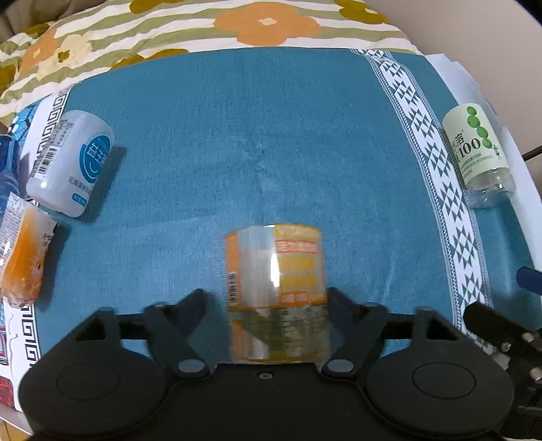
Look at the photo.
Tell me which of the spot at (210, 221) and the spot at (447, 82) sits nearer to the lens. It looks like the spot at (210, 221) is nearer.
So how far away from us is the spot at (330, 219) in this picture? It's about 7.7 inches away.
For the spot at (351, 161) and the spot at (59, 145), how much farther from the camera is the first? By about 3.1 inches.
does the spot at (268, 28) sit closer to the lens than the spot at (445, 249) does no
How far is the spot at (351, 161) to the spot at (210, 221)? Estimated: 5.2 inches.
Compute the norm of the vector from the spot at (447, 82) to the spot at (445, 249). 11.1 inches or so.
